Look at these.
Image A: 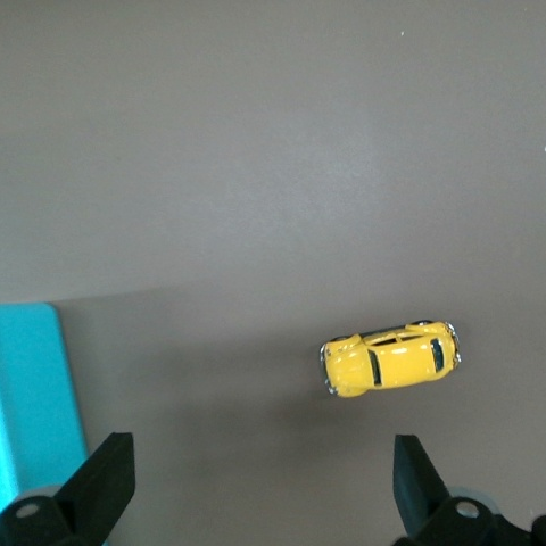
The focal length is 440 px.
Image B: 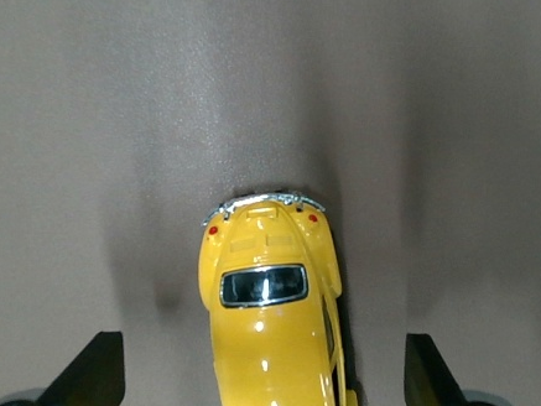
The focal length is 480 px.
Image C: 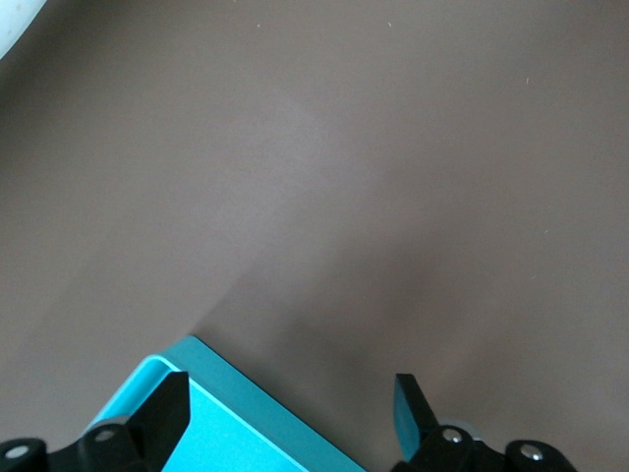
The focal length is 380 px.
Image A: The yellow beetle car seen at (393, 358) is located 0.192 m from the end effector's fingertips.
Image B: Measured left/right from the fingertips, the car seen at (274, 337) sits 0.004 m right.
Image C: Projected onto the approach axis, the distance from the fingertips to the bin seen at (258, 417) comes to 0.209 m.
